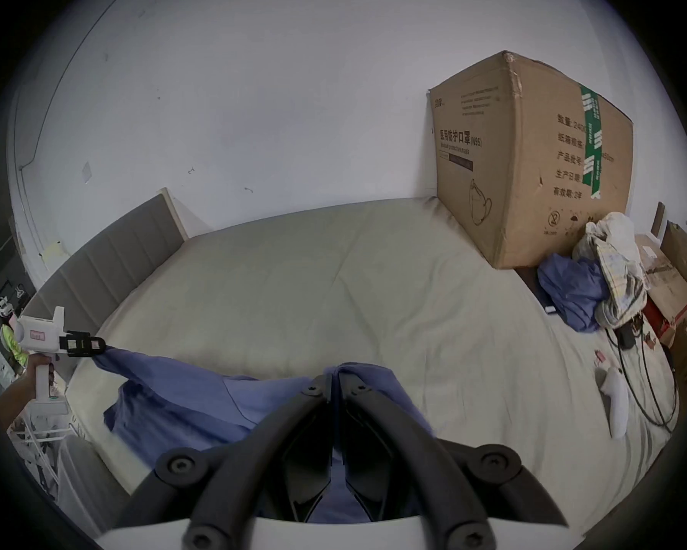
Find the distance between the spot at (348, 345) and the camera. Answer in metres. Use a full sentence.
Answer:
In this image, the depth of the spot at (348, 345) is roughly 0.359 metres.
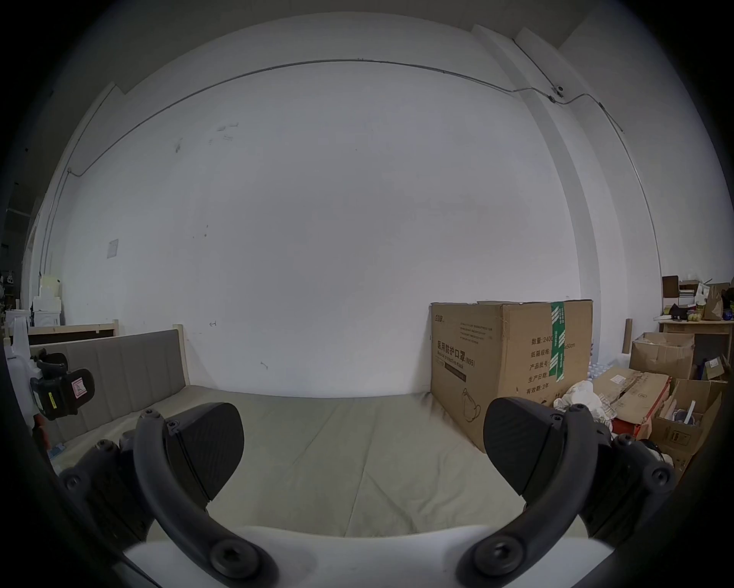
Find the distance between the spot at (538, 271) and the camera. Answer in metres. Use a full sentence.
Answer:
In this image, the depth of the spot at (538, 271) is roughly 1.209 metres.
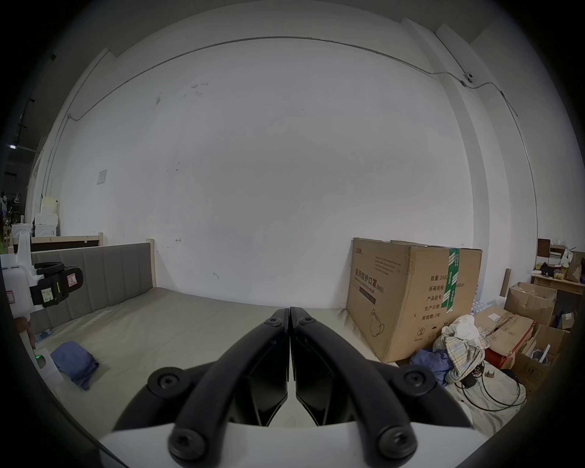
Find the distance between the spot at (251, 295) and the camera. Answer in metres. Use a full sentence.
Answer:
In this image, the depth of the spot at (251, 295) is roughly 1.124 metres.
